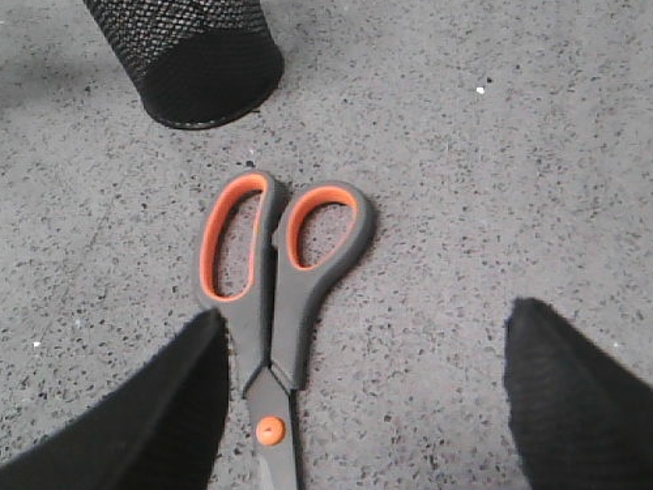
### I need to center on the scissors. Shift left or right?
Left

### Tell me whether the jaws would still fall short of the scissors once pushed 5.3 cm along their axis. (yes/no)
Yes

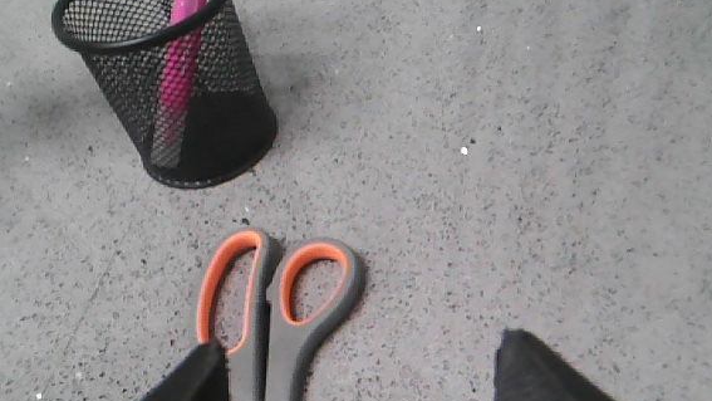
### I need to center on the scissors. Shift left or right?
Left

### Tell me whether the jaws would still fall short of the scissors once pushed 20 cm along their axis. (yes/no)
No

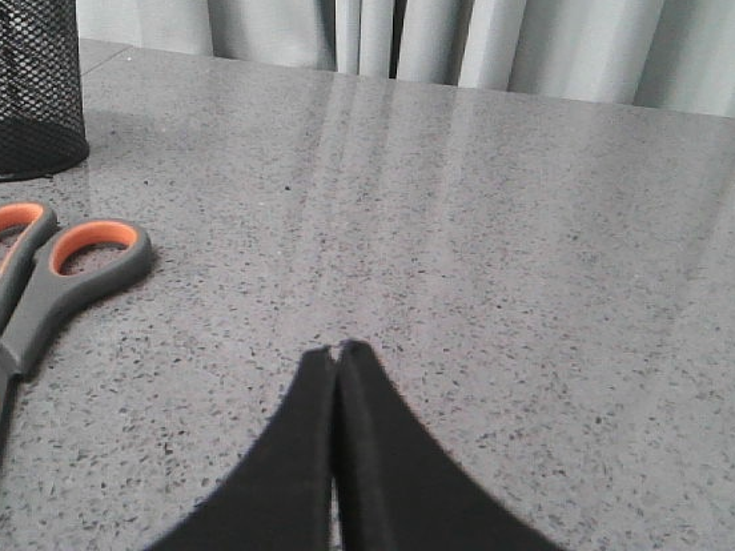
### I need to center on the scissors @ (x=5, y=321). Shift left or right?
Left

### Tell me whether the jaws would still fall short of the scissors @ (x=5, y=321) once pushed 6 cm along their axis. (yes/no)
Yes

